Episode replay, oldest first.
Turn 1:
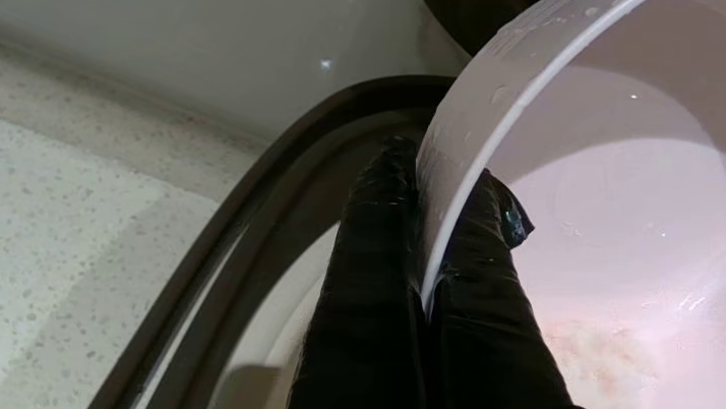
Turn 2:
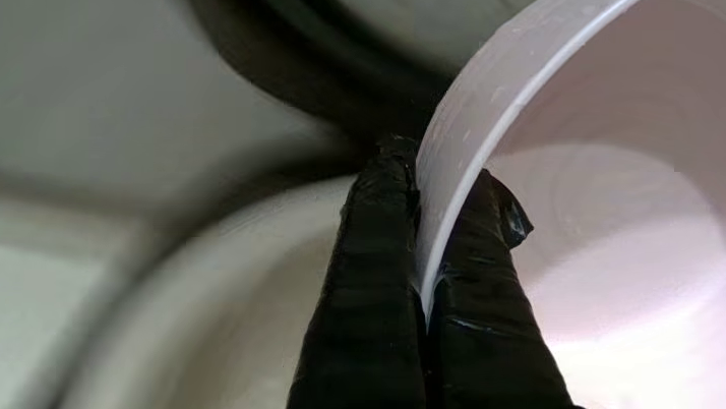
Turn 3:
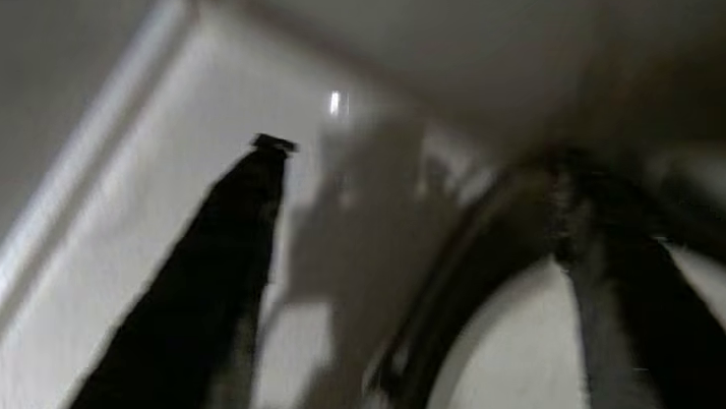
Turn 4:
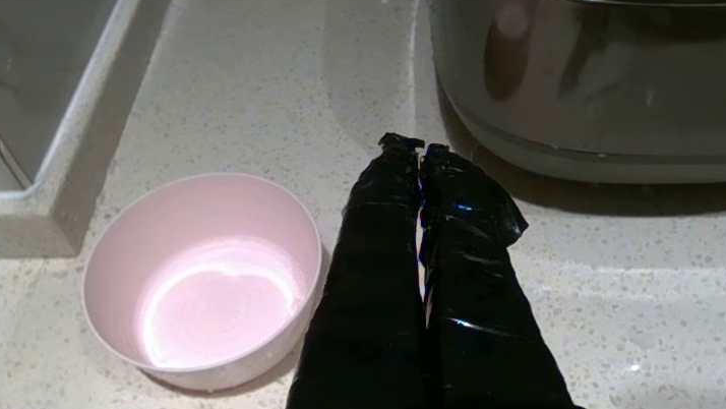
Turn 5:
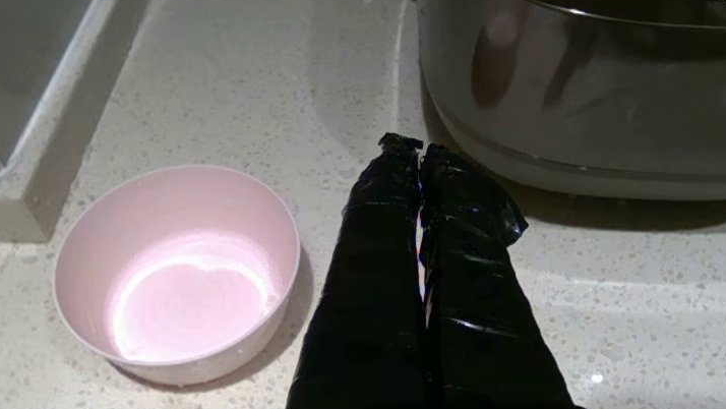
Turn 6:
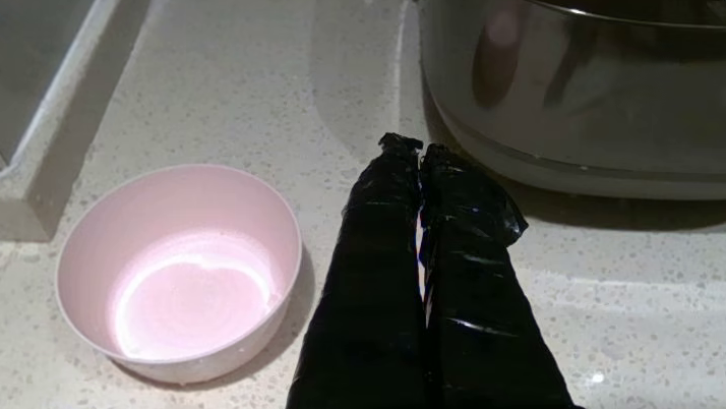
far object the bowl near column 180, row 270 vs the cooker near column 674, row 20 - the bowl
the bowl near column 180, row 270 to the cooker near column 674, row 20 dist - 26.9 cm
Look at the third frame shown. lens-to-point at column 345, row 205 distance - 47.8 cm
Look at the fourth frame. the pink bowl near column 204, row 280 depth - 36.6 cm
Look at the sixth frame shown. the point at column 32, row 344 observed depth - 33.9 cm
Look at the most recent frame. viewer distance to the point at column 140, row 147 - 42.7 cm
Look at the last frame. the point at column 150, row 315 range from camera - 34.5 cm
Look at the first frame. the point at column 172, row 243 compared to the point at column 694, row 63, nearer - the point at column 694, row 63
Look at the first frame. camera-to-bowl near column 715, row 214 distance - 17.6 cm
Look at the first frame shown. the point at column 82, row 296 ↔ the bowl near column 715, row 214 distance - 25.3 cm
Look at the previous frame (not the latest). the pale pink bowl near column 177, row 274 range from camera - 36.0 cm
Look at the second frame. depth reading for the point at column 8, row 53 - 35.6 cm
